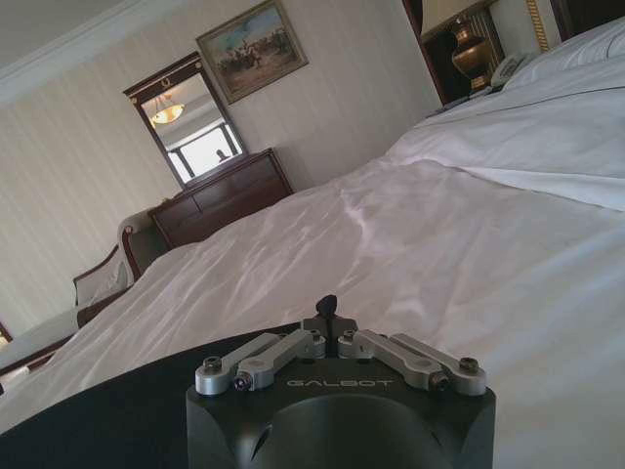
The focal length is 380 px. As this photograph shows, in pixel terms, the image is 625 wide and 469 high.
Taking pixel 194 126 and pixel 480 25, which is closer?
pixel 480 25

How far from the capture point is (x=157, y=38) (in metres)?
3.286

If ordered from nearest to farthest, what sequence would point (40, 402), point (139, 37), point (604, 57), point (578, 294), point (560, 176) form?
point (578, 294) → point (560, 176) → point (40, 402) → point (604, 57) → point (139, 37)

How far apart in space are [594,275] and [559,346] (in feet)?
0.278

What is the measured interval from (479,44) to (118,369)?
2386 millimetres

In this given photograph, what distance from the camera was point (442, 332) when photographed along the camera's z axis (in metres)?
0.351

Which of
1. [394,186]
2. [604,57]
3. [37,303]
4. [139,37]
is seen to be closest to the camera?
[394,186]

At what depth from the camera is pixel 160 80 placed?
331.2 centimetres

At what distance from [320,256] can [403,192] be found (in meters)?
0.241

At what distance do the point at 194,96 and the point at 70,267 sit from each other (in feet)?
6.742

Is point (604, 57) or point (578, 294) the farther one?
point (604, 57)

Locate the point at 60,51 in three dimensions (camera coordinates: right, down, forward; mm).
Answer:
(-2119, -1596, 3236)

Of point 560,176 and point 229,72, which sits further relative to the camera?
point 229,72

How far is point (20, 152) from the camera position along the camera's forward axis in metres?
3.454

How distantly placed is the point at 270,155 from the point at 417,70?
1554 millimetres

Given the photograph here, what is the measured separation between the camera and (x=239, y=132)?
3.491 meters

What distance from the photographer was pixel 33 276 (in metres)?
3.717

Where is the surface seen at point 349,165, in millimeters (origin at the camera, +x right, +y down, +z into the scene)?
(380, -677, 3583)

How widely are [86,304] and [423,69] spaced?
3.595m

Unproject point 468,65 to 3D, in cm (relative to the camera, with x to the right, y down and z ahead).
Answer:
(93.3, -100.6, 222.0)

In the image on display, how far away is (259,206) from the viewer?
3.177 m

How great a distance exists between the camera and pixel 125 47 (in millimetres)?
3290

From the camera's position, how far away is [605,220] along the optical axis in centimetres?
37.0
